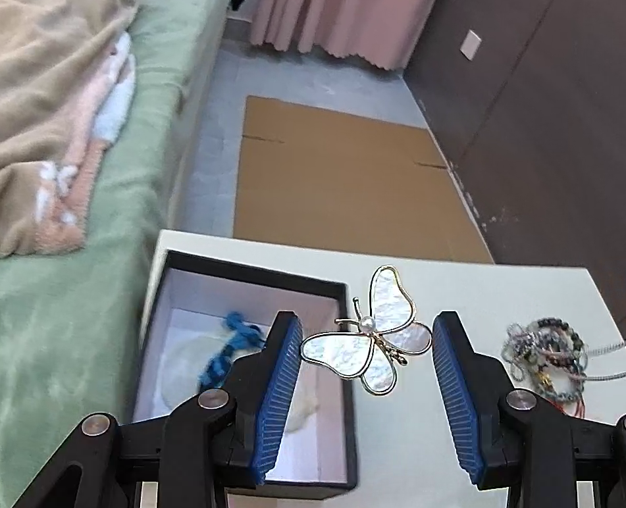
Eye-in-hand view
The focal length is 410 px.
point column 431, row 42/point column 472, row 337 closer to camera ... point column 472, row 337
Euclidean distance point column 158, row 326 to point column 431, row 42 ... 164.2 centimetres
point column 495, row 94 distance from viewpoint ... 106.1 centimetres
camera-nearest of point column 158, row 326 and point column 562, row 12 ... point column 158, row 326
